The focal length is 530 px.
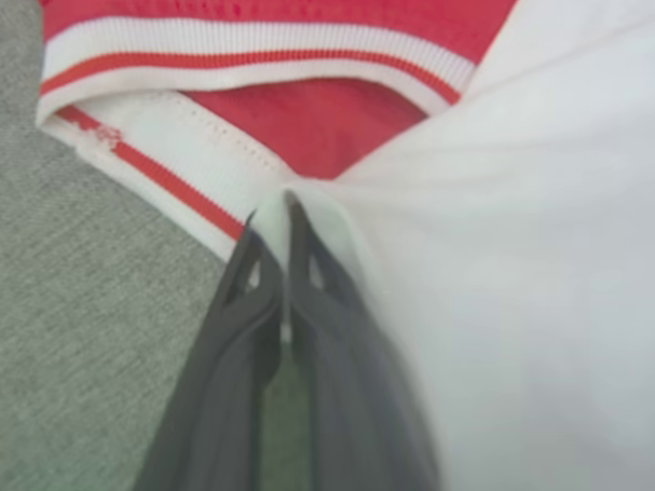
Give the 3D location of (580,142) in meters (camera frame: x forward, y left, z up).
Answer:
(0.101, -0.049, 0.020)

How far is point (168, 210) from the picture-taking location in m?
0.107

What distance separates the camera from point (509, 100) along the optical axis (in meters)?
0.102

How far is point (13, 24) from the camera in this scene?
128 millimetres

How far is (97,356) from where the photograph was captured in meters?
0.102

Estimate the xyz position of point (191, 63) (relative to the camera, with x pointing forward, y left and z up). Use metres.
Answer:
(0.107, 0.029, 0.038)

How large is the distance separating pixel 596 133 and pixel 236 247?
2.82 inches

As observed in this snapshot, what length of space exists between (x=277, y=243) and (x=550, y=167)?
0.054 metres

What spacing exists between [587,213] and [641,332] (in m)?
0.023

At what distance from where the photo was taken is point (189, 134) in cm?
10.9

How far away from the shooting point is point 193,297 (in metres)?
0.102

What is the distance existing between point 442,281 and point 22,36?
11.8 cm

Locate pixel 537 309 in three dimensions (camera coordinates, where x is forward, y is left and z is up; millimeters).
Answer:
(97, -38, -11)

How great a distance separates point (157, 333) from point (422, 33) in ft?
0.263

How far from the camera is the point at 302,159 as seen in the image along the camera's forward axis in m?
0.107

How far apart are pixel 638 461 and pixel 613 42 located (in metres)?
0.077

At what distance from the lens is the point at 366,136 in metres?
0.108

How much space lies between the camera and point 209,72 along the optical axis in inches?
4.23
